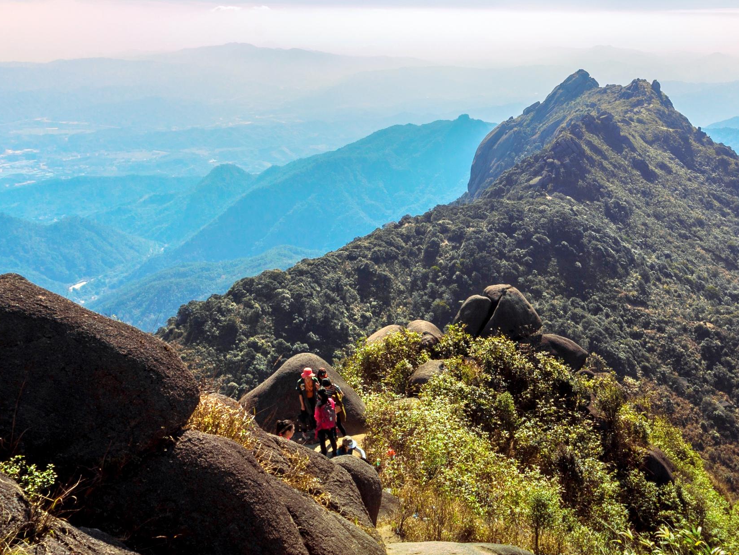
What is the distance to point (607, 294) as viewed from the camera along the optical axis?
235 feet

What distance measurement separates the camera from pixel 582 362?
99.6 feet

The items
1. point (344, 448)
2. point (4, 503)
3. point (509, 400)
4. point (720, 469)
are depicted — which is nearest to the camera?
point (4, 503)

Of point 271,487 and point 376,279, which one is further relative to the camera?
point 376,279

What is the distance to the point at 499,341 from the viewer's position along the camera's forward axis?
24.1m

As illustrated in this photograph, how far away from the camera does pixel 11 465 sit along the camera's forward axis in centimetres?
611

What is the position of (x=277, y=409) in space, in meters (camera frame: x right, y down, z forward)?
(-2.71, 3.87, 20.63)

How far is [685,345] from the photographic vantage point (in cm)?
6540

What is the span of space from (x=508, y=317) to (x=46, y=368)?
81.0 feet

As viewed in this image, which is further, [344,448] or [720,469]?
[720,469]

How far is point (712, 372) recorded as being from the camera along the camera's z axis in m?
63.7

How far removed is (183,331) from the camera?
5714 cm

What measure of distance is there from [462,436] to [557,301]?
52673mm

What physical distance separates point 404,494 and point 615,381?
51.8ft

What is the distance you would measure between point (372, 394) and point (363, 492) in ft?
31.0

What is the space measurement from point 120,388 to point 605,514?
14967 millimetres

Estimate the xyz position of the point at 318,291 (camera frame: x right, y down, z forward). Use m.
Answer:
(-4.68, 1.10, 64.10)

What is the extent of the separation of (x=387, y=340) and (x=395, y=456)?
11153 millimetres

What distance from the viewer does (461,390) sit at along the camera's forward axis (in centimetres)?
2080

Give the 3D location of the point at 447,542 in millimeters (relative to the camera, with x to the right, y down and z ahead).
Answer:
(1250, 4105, 11049)

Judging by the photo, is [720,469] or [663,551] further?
[720,469]

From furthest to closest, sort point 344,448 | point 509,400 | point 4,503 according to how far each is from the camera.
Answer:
point 509,400 → point 344,448 → point 4,503

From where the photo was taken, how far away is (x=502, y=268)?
7060cm
